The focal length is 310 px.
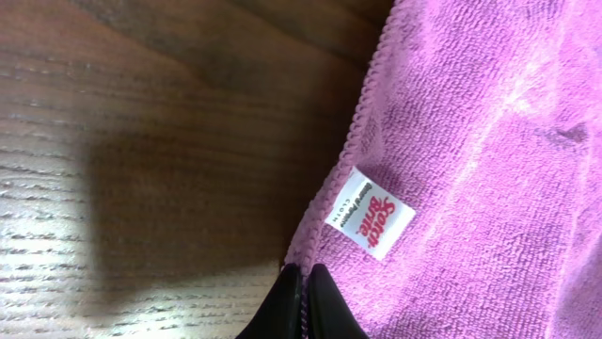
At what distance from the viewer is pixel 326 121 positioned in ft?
0.33

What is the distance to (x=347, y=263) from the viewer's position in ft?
0.34

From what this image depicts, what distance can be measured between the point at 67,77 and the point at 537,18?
148 mm

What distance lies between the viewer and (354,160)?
0.10 m

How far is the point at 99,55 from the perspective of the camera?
0.238 ft

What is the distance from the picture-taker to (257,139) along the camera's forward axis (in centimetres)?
9.3

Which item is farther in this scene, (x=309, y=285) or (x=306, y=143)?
(x=306, y=143)

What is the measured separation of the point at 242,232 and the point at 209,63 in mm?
51

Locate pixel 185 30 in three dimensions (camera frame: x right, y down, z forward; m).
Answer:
(-0.031, -0.036, 0.079)

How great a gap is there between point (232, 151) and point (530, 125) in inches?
4.86

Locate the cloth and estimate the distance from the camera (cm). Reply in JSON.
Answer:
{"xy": [489, 141], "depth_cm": 12.0}

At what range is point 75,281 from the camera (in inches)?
3.17

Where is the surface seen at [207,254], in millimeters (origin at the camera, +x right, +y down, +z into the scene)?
(-30, 26, 94)

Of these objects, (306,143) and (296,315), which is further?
(306,143)

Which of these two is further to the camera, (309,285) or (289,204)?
(289,204)

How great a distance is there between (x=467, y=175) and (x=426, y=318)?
61 millimetres

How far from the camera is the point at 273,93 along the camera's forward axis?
0.09 metres

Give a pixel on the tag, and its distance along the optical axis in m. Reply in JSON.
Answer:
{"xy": [370, 214], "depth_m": 0.104}

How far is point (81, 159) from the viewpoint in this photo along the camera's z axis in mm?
75
